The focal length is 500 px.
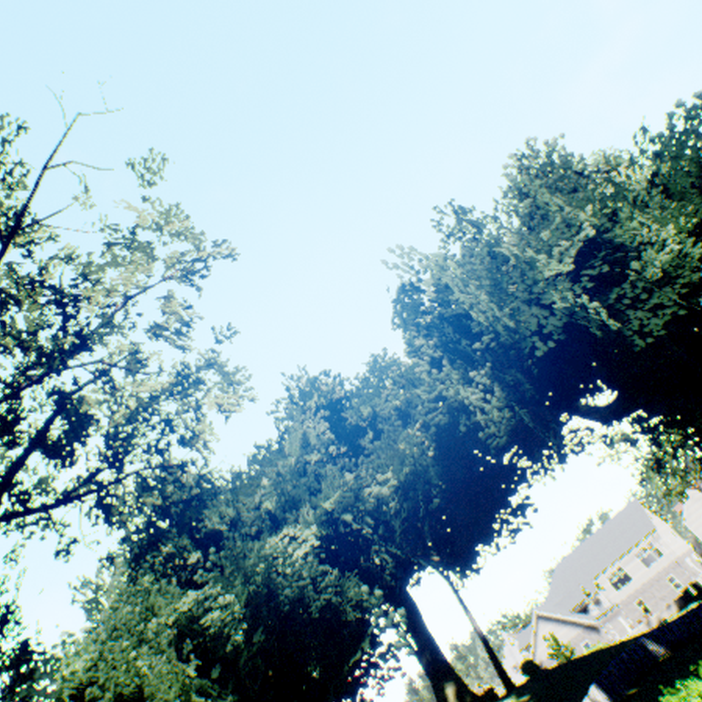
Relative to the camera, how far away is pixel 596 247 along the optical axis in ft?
67.0

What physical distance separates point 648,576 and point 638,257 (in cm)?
6150

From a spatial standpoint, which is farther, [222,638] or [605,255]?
[222,638]

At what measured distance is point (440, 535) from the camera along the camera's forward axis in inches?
1679

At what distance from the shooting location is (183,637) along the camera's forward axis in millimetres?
31126

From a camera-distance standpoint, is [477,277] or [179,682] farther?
[179,682]

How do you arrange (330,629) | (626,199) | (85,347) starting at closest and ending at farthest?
(85,347) < (626,199) < (330,629)

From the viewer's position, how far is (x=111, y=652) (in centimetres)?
2843

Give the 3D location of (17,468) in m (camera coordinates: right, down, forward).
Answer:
(-9.42, 3.23, 14.29)

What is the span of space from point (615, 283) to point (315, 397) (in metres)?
31.0

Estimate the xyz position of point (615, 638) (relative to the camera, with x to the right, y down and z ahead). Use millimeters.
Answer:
(29746, 31894, 61396)

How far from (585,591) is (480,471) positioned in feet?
128

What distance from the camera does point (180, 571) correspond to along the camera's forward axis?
34069 millimetres

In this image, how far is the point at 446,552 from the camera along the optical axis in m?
40.8

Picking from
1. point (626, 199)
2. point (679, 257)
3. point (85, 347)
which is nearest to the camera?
point (85, 347)

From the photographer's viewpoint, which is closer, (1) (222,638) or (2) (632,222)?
(2) (632,222)

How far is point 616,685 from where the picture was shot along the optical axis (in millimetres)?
28472

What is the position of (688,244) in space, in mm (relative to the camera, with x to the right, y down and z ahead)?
(13093, -4240, 19500)

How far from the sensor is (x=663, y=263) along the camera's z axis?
20288 mm

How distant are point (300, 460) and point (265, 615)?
11.2 meters

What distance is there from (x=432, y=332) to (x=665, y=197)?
13.9 metres

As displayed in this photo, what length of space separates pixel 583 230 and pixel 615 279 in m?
2.38

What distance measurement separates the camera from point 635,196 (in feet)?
74.6
